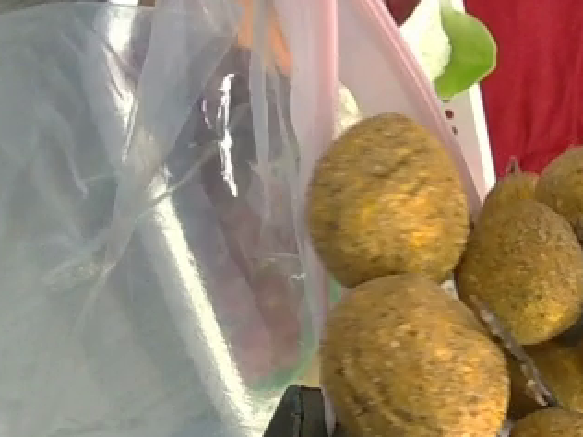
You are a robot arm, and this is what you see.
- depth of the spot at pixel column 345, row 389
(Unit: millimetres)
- 99 mm
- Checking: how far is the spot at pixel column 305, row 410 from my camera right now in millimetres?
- 121 mm
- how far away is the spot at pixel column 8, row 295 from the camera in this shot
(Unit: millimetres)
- 366 mm
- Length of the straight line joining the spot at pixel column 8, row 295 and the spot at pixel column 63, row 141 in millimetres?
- 82 mm
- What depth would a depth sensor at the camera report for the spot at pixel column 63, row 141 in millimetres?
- 362 mm
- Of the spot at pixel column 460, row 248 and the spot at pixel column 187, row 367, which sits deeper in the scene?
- The spot at pixel column 187, row 367
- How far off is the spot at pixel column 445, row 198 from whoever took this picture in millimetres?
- 117 mm
